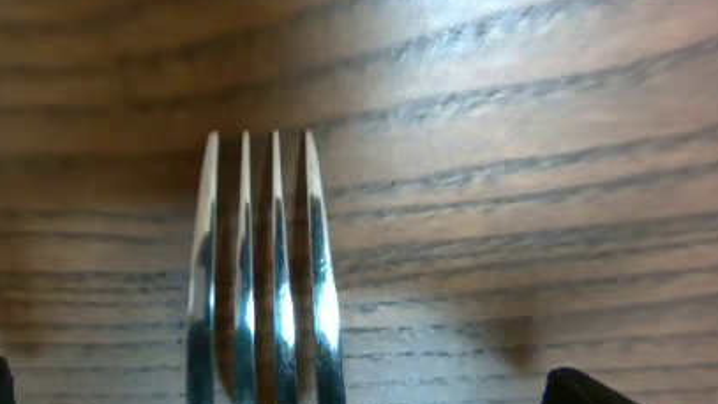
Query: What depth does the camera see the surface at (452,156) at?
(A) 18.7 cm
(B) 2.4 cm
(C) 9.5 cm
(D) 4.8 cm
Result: (C)
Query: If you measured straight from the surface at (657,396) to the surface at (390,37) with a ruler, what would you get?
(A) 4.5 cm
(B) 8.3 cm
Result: (B)
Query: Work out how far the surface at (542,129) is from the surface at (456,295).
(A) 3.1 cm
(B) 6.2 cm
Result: (A)
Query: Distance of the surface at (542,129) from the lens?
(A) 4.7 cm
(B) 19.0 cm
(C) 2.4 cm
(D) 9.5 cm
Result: (D)
